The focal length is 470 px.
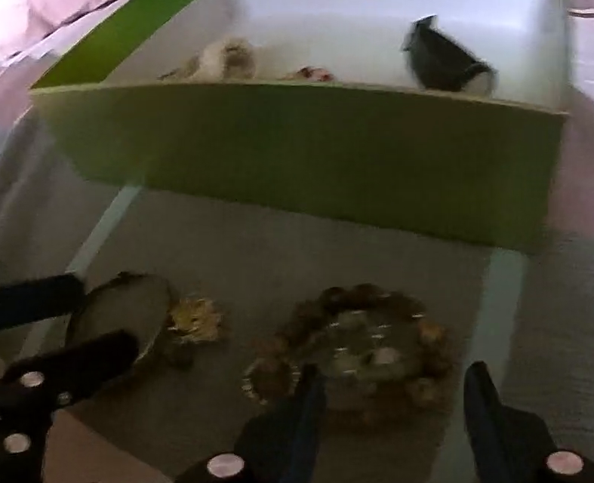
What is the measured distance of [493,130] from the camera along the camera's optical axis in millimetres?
133

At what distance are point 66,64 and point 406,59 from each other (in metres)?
0.212

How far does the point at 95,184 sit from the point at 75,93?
0.077 meters

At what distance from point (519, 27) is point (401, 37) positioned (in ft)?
0.274

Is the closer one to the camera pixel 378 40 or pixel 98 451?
pixel 98 451

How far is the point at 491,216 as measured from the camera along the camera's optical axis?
165mm

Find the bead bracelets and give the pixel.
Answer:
(362, 353)

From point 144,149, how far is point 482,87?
0.173 m

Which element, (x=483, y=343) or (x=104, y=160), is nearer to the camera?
(x=483, y=343)

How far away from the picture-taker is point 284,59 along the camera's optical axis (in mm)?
305

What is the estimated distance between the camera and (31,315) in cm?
17.6

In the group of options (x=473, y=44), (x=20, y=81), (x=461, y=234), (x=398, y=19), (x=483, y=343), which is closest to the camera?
(x=483, y=343)

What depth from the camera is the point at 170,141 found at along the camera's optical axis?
0.208 m

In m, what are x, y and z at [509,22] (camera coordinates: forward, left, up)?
(0.271, -0.138, 0.155)

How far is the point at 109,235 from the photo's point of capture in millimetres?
241

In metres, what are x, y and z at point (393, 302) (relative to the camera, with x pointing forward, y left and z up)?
(0.169, -0.036, -0.023)

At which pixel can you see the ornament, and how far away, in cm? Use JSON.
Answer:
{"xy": [196, 323], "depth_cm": 18.0}

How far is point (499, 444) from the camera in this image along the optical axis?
2.92 inches

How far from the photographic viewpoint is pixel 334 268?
193 mm
